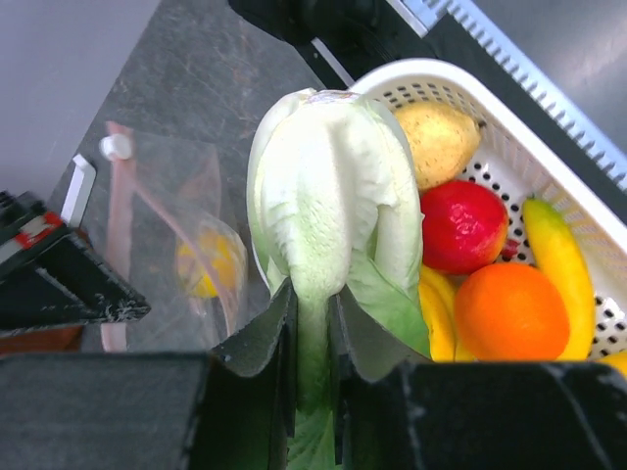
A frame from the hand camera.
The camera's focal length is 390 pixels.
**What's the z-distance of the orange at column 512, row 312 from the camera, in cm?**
Roughly 24.8cm from the viewpoint.

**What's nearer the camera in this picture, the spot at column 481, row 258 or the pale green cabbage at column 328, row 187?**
The pale green cabbage at column 328, row 187, by the look of it.

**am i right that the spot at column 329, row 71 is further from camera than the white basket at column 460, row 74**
yep

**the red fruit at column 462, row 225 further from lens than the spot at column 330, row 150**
yep

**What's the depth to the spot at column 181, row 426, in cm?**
About 3.3cm.

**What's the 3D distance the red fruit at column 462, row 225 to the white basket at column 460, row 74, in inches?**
Somewhere around 4.1in.

